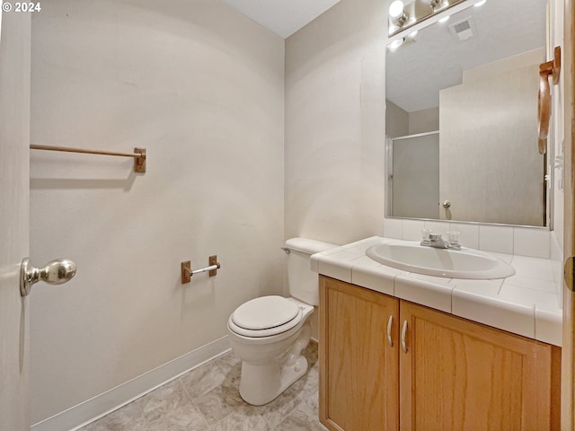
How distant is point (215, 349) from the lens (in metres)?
1.66

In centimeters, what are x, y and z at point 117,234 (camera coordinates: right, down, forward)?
(-88, 10, 126)

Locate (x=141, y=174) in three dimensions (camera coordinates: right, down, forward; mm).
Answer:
(-794, -222, 1328)

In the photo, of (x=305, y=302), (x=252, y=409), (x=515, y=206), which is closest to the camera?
(x=515, y=206)

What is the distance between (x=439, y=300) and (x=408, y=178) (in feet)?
2.77

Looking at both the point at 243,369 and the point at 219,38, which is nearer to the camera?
the point at 243,369

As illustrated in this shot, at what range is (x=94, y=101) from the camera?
46.4 inches

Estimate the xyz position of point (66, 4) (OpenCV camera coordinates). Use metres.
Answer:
(-0.99, -0.95, 1.09)

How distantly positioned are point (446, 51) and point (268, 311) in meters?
1.66

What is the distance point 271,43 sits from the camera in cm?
194

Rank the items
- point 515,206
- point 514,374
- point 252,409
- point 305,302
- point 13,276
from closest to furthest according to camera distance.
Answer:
point 13,276
point 514,374
point 515,206
point 252,409
point 305,302

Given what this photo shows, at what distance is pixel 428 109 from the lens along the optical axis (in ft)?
4.27

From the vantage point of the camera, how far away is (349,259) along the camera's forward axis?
1028 mm

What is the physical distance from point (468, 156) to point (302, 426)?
4.98 ft

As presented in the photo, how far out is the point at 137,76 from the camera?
1.30 meters

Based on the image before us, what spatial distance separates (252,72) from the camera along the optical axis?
182 cm

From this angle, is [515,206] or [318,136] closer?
[515,206]

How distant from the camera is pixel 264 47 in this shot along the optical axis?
1.89m

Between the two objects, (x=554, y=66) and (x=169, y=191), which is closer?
(x=554, y=66)

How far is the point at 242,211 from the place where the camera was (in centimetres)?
179

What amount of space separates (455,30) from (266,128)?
1.25 m

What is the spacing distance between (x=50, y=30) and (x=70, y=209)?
0.78 meters

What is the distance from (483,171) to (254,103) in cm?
150
